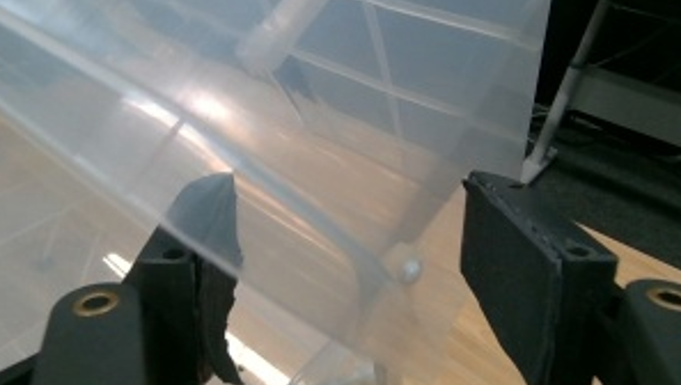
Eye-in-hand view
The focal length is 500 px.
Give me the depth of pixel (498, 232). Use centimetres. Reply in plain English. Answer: The z-distance from the camera to pixel (498, 232) is 8.6 centimeters.
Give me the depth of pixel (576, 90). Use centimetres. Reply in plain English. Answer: The z-distance from the camera to pixel (576, 90) is 161.4 centimeters.
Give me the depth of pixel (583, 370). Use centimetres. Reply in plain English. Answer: The z-distance from the camera to pixel (583, 370) is 7.5 centimeters.
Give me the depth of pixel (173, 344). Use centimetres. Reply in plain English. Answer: The z-distance from the camera to pixel (173, 344) is 7.4 centimeters.
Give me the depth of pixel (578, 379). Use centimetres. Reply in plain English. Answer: The z-distance from the camera to pixel (578, 379) is 7.5 centimeters.
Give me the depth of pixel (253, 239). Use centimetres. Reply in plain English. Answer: The z-distance from the camera to pixel (253, 239) is 7.4 centimeters.
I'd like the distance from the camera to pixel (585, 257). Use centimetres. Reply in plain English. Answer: The camera is separated from pixel (585, 257) by 7.2 centimeters.
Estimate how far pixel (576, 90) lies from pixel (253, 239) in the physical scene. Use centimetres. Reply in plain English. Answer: The distance separating pixel (253, 239) and pixel (576, 90) is roughly 174.9 centimeters.
